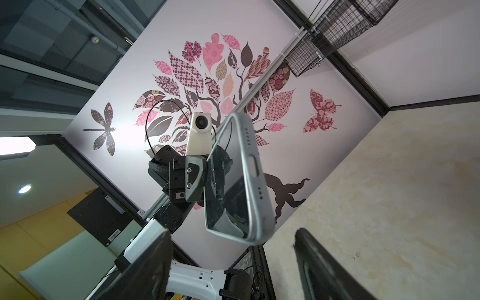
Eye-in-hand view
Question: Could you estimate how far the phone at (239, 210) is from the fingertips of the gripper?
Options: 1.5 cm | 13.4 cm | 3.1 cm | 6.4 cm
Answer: 1.5 cm

